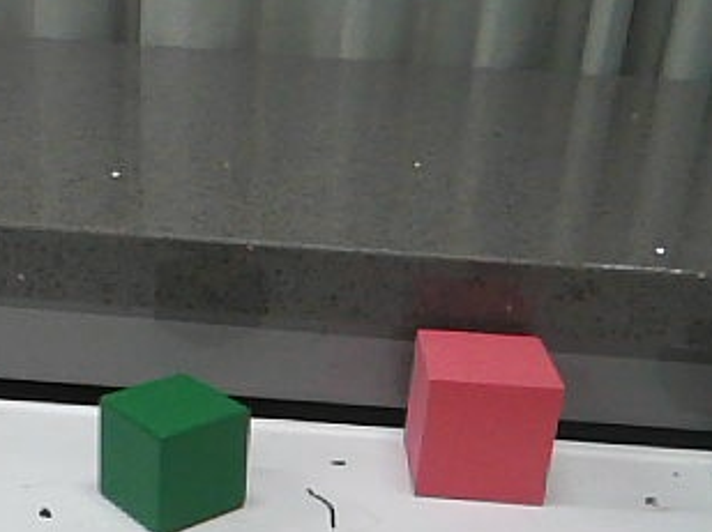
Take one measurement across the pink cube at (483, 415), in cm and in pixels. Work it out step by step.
Physical span ~ 7.9 cm
Opposite edges: (477, 497), (491, 334)
Span in the image = sqrt((491 - 477)**2 + (497 - 334)**2) = 164 px
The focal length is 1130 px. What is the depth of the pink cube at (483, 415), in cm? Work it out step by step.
Distance from the camera = focal length * physical span / span in the image = 1130 * 7.9 / 164 = 54.4 cm
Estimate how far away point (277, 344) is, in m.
0.574
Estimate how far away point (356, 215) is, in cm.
60.3
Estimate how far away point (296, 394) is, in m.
0.587
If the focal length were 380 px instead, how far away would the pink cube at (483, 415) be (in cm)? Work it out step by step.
Distance from the camera = focal length * physical span / span in the image = 380 * 7.9 / 164 = 18.3 cm
